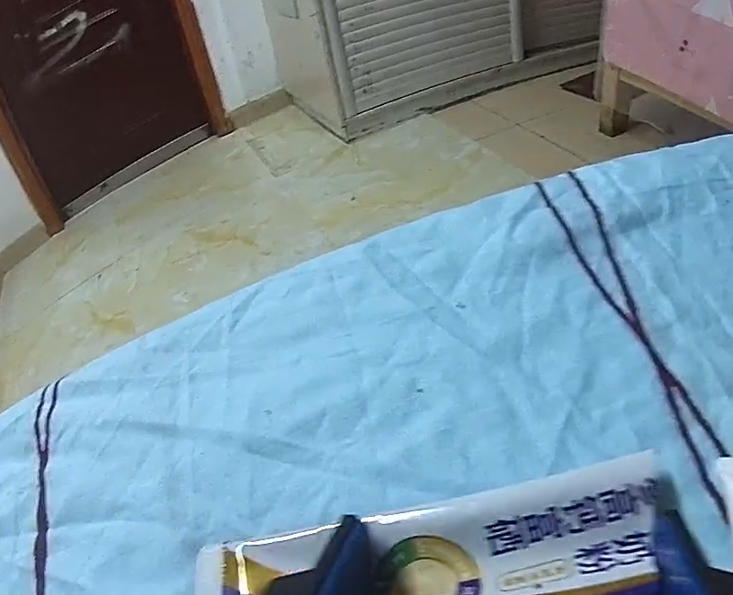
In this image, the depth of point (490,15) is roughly 184 centimeters.
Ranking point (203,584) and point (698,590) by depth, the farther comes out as point (203,584).
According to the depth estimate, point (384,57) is 179 centimeters from the camera.
